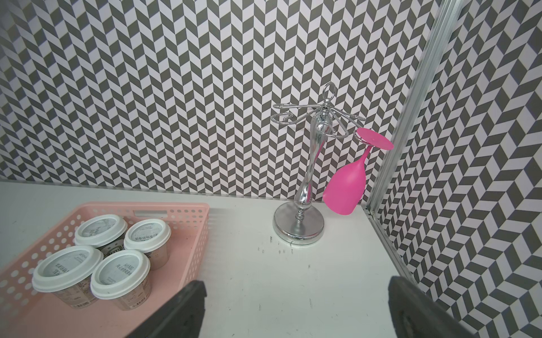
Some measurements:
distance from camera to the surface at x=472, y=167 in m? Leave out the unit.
0.377
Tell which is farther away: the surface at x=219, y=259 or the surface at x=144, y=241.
surface at x=219, y=259
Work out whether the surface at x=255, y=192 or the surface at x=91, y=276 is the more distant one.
surface at x=255, y=192
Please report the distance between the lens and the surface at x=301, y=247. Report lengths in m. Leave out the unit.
0.487
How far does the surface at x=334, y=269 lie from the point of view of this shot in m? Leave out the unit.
0.446
